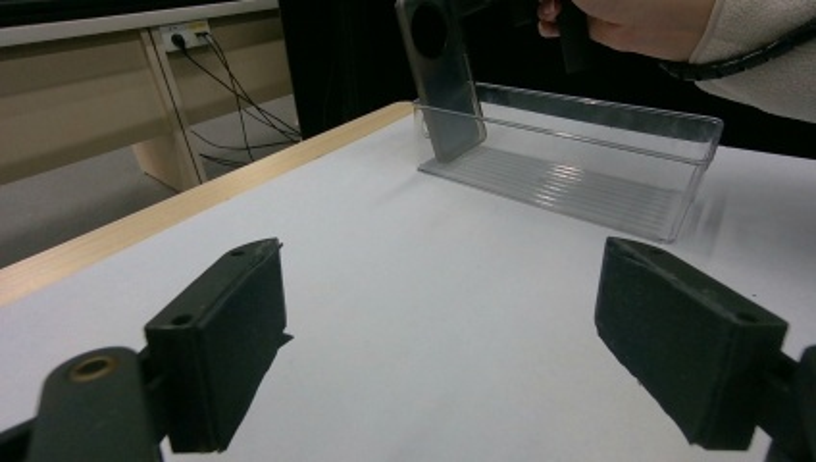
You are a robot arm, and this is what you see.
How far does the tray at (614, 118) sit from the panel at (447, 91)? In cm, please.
15.9
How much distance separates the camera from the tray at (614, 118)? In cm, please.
38.0
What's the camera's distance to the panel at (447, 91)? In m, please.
0.419
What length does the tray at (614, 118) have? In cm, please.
24.4
